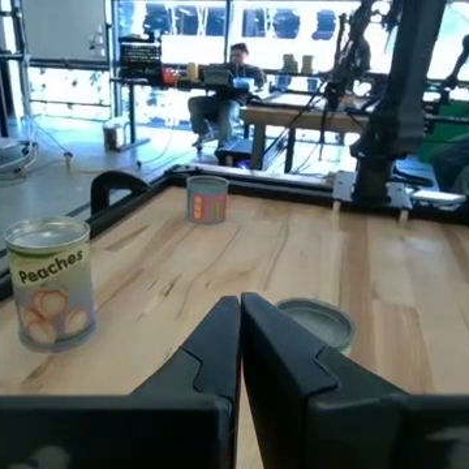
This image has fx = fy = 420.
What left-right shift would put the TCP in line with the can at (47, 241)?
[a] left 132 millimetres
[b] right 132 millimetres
a
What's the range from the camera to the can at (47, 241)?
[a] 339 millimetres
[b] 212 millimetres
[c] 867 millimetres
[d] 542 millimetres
a
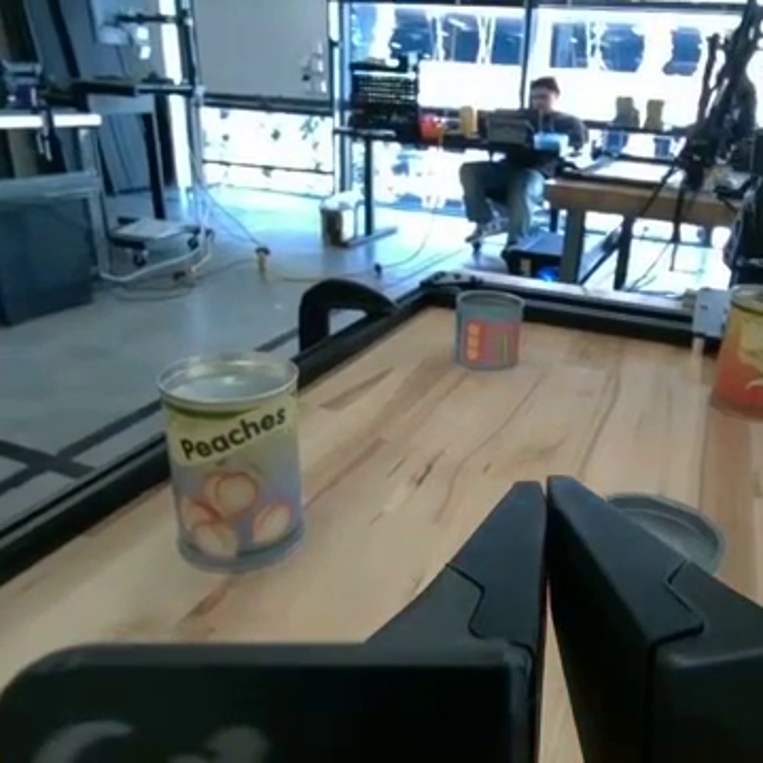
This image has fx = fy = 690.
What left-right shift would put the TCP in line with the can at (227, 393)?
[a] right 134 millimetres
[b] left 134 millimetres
b
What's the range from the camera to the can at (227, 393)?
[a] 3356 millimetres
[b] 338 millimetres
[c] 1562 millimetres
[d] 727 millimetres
b
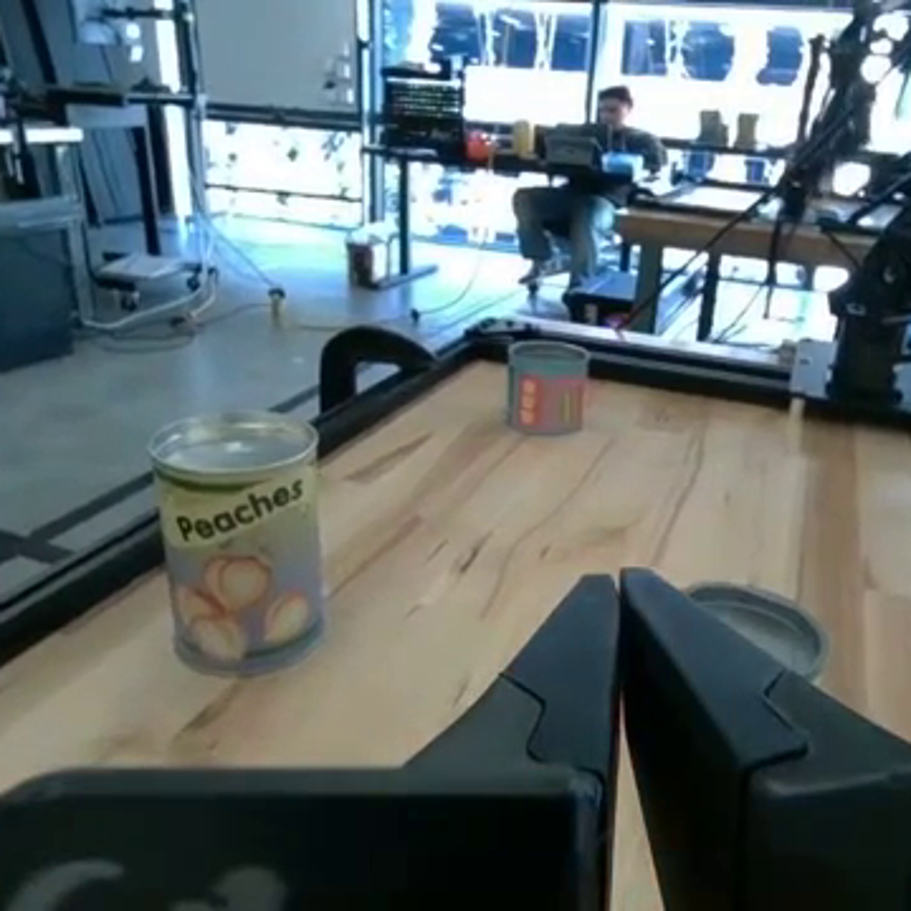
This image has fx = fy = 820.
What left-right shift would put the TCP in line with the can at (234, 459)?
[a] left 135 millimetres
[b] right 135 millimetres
a
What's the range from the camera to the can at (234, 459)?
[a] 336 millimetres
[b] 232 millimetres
a
